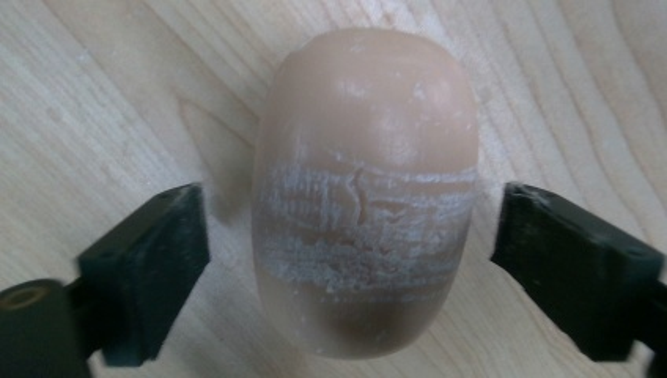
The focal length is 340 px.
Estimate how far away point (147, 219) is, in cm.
6.8
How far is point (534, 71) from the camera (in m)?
0.098
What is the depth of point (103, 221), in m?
0.108
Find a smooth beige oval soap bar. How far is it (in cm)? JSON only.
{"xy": [367, 158], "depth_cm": 6.5}
